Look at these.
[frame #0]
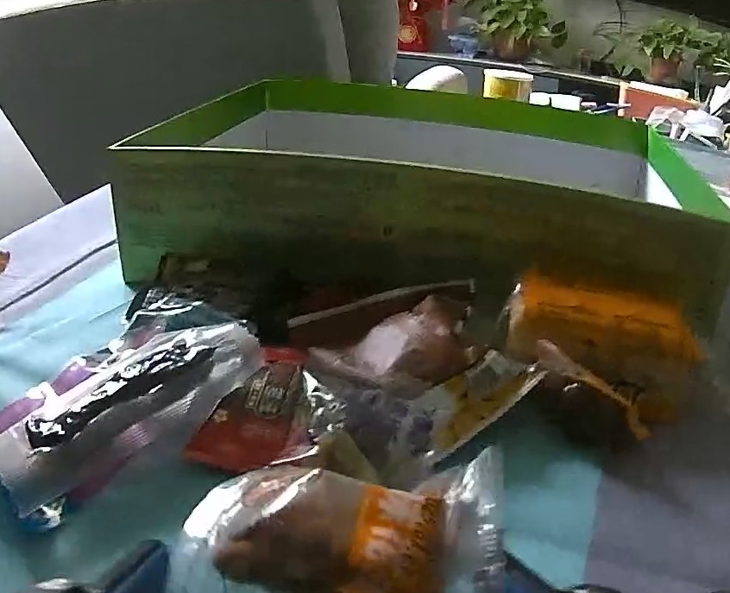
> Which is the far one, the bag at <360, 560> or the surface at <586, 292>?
surface at <586, 292>
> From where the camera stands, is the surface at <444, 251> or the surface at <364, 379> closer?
surface at <364, 379>
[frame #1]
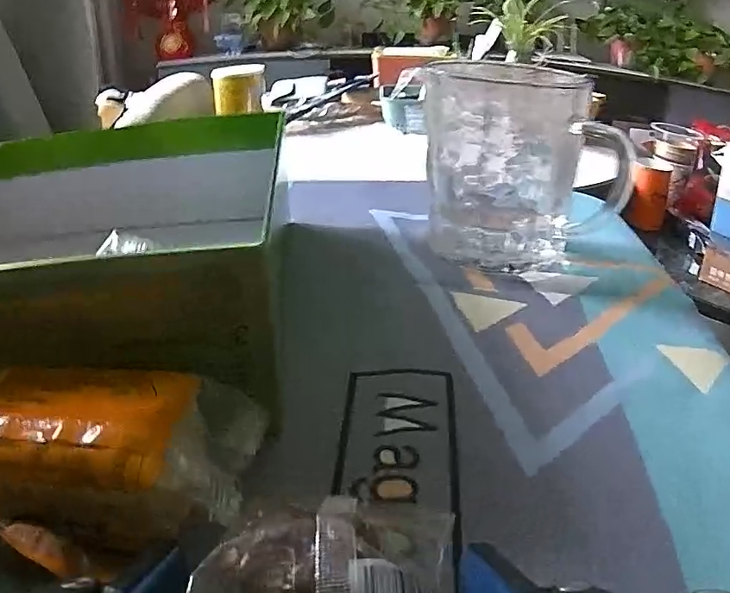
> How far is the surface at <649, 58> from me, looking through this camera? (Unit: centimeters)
225
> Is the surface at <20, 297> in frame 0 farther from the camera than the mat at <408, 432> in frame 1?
Yep.
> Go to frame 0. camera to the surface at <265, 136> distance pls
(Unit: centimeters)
45
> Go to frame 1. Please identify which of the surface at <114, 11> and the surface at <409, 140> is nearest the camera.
surface at <409, 140>
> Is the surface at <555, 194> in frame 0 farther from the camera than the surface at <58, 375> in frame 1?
Yep.
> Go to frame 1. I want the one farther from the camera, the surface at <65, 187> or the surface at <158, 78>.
surface at <158, 78>
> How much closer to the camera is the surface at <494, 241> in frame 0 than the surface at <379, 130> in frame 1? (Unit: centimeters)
76
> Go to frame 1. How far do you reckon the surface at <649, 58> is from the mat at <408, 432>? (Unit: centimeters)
253
